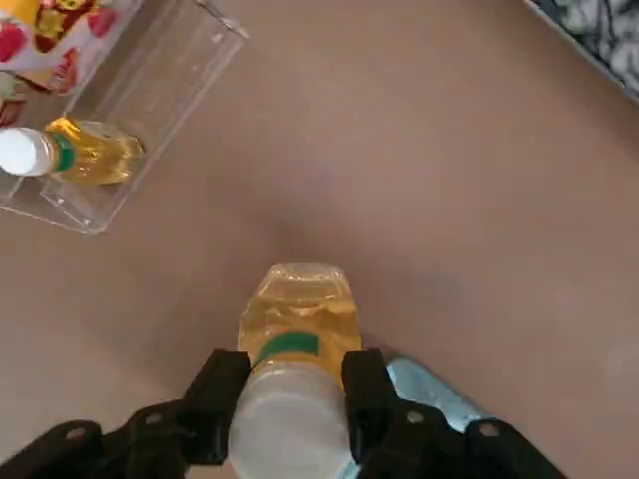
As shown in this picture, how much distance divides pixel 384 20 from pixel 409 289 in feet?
1.089

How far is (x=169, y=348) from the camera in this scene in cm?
53.4

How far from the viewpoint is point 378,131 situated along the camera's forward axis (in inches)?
18.65

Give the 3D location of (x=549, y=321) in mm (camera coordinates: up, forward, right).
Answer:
(-106, 517, 306)

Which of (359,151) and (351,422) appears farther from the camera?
(359,151)

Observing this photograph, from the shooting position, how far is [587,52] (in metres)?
0.440

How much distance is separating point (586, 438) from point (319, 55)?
2.096ft

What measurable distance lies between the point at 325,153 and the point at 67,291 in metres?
0.396

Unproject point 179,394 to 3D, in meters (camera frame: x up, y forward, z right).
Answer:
(-0.216, 0.547, -0.204)

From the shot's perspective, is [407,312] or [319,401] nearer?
[319,401]

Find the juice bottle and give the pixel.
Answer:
[299, 314]

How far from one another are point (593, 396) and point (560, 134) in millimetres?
366

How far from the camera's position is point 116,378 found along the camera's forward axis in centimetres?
54.4

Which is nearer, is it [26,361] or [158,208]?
[158,208]

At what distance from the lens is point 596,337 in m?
0.520

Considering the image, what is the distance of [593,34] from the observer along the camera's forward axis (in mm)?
434

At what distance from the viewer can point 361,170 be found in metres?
0.483

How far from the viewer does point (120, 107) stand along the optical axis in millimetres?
474
